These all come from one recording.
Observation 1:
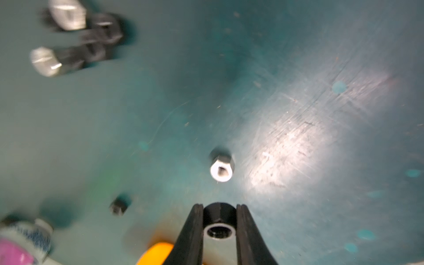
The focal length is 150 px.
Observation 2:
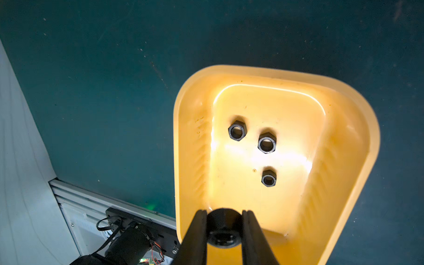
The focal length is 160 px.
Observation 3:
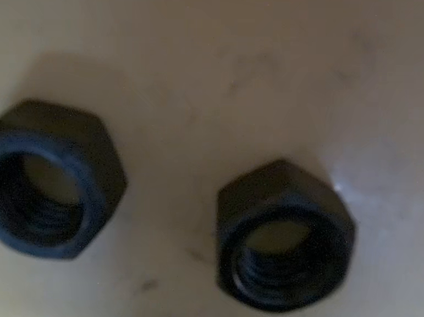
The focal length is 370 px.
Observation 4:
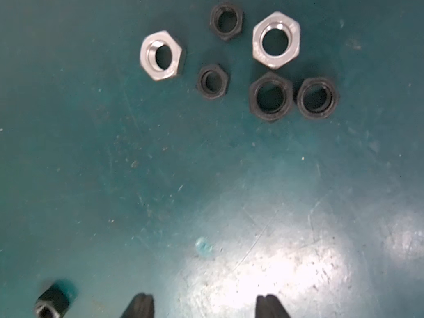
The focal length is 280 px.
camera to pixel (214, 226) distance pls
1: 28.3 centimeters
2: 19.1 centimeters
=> 2
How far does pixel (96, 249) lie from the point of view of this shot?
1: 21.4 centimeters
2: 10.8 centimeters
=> 1
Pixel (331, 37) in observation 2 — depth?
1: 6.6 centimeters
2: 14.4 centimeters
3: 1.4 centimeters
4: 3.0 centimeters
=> 2
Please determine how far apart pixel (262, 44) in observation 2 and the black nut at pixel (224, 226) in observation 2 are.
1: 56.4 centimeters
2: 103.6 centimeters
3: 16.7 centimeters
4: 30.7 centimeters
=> 3
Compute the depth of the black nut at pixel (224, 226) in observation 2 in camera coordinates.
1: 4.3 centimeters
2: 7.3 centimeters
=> 2
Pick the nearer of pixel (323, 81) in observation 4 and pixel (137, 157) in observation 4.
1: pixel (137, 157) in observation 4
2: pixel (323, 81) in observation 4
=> 2
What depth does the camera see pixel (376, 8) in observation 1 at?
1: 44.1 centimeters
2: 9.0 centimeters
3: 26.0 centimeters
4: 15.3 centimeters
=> 2
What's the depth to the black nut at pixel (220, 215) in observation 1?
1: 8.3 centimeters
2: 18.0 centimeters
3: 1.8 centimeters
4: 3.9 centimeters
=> 1
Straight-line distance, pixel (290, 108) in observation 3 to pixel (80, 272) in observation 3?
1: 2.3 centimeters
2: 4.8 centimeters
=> 2
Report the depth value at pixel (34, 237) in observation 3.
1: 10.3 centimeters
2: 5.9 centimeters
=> 2
